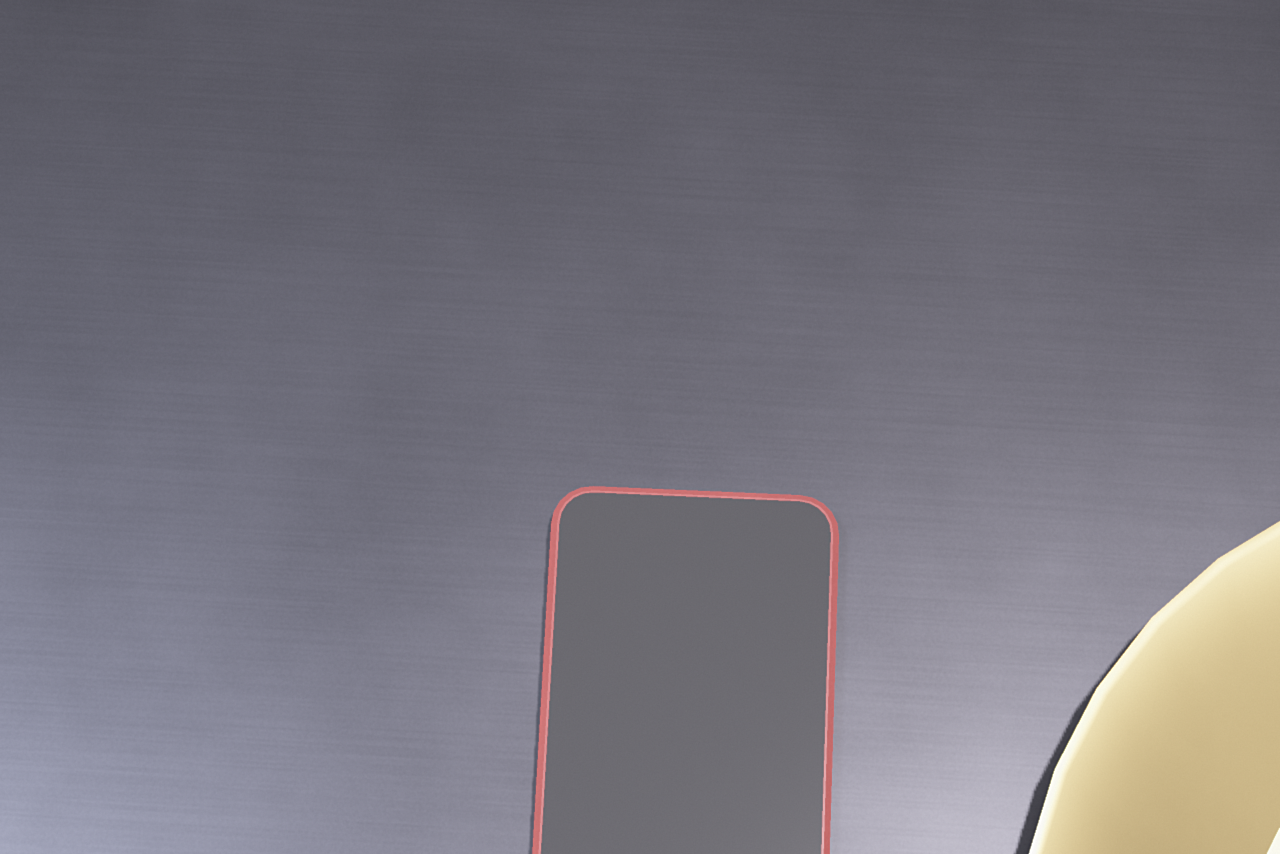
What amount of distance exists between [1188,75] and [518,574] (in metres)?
0.212

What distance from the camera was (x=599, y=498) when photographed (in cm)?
76.2

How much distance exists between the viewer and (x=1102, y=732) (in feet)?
2.406

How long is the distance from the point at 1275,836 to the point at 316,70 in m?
0.302

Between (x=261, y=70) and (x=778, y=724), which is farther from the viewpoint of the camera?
(x=261, y=70)

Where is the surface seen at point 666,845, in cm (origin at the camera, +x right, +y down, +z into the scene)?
(0.6, 9.7, 73.7)

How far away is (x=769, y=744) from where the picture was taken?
744mm

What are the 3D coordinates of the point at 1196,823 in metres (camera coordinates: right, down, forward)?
(0.129, 0.092, 0.736)

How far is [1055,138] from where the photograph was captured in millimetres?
798

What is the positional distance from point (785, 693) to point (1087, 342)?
118 mm

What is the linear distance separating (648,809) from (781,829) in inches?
1.23

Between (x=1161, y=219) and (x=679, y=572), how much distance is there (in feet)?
0.499

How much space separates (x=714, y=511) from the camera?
29.95 inches

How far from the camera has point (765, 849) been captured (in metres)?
0.736

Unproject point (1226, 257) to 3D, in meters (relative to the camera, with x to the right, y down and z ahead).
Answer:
(0.145, -0.042, 0.788)

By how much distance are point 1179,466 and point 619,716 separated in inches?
5.91

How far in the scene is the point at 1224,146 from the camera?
797mm

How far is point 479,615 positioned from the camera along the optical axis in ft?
2.500

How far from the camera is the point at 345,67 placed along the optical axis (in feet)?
2.641
